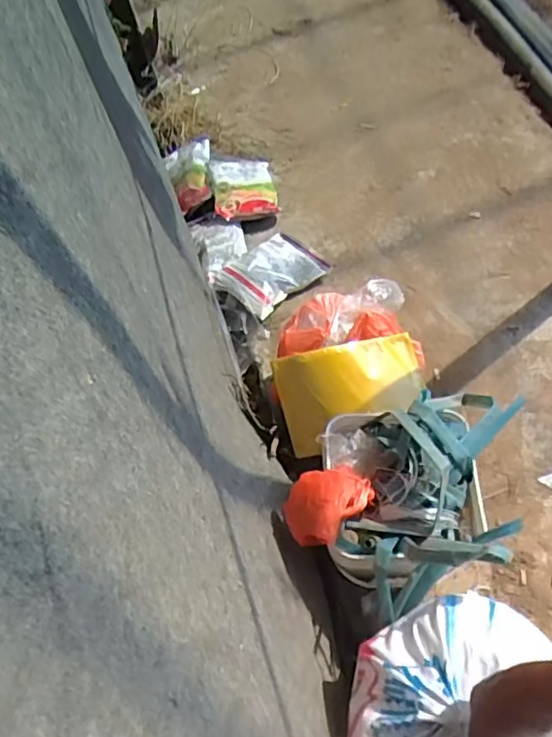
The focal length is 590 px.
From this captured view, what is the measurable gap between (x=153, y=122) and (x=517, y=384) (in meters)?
1.233

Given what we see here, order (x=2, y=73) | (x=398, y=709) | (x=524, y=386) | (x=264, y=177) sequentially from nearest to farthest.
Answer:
(x=2, y=73) → (x=398, y=709) → (x=524, y=386) → (x=264, y=177)

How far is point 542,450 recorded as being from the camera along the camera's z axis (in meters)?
1.191

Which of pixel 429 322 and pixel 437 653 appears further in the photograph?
pixel 429 322

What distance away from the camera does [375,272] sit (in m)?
1.416

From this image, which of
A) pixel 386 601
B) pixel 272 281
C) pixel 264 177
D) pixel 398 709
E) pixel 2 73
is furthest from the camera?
pixel 264 177

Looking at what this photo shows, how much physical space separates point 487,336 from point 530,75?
87.8cm

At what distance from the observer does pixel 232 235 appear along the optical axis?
147.9 cm

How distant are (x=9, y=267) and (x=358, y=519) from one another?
0.719 m

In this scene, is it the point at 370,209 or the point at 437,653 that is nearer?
the point at 437,653

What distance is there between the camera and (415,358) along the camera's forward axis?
1157 mm

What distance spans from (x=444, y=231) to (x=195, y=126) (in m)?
0.811

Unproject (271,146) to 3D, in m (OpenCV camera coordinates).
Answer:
(-0.014, -0.634, 1.691)

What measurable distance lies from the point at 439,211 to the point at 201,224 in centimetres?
60.0

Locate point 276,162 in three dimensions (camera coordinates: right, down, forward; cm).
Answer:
(0.1, -56.8, 163.3)

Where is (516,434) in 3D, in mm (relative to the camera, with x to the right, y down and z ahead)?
(494, 135, 1210)

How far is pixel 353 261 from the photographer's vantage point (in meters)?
1.449

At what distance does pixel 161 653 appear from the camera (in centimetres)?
29.1

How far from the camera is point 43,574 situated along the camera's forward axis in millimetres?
208

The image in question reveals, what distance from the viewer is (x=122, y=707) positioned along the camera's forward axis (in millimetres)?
226

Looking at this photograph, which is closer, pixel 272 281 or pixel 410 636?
pixel 410 636

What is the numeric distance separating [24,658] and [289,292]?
1.242 m

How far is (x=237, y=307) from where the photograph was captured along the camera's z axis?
4.474 ft
